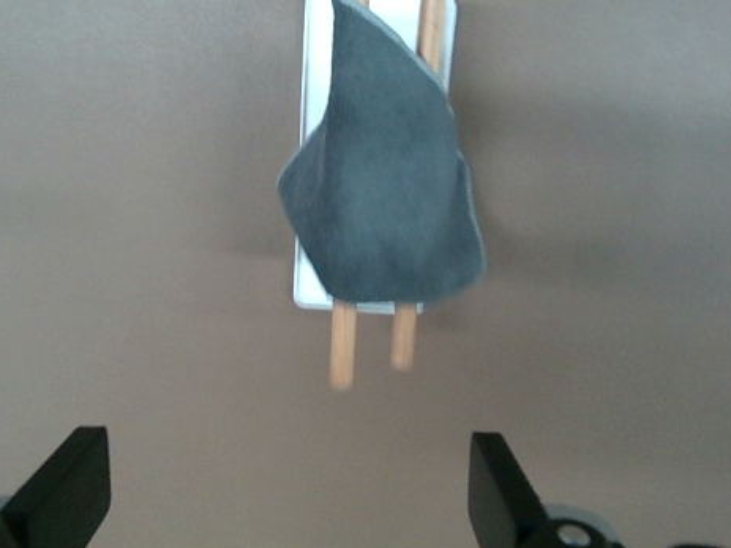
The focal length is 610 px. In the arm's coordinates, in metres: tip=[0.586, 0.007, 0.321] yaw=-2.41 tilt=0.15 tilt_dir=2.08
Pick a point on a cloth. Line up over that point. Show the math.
Cloth: pixel (384, 172)
Going straight down, the gripper lands at: (323, 261)
Offset right in the picture ~ 0.036 m
Offset up in the picture ~ 0.050 m
Picture right, in the arm's axes = (cos(yaw), sin(yaw)) = (cos(-2.41), sin(-2.41)) = (-0.744, -0.668)
Picture up, in the arm's axes = (-sin(yaw), cos(yaw)) = (0.668, -0.744)
Move = offset right * picture right + offset up * picture up = 0.036 * (-0.744, -0.668) + 0.050 * (0.668, -0.744) = (0.007, -0.061) m
Goal = tip + move = (0.586, 0.007) + (0.007, -0.061) = (0.593, -0.054) m
Length of the move = sqrt(0.007**2 + (-0.061)**2) = 0.061 m
Lined up to begin with (within 0.02 m)? 0.061 >= 0.02, so no
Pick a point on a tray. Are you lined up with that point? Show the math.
Tray: pixel (311, 70)
Going straight down, the gripper lands at: (323, 261)
Offset right in the picture ~ -0.012 m
Offset up in the picture ~ 0.110 m
Picture right, in the arm's axes = (cos(yaw), sin(yaw)) = (cos(-2.41), sin(-2.41)) = (-0.744, -0.668)
Picture up, in the arm's axes = (-sin(yaw), cos(yaw)) = (0.668, -0.744)
Move = offset right * picture right + offset up * picture up = -0.012 * (-0.744, -0.668) + 0.110 * (0.668, -0.744) = (0.082, -0.074) m
Goal = tip + move = (0.586, 0.007) + (0.082, -0.074) = (0.668, -0.067) m
Length of the move = sqrt(0.082**2 + (-0.074)**2) = 0.110 m
Lined up (within 0.02 m)? 0.110 >= 0.02, so no
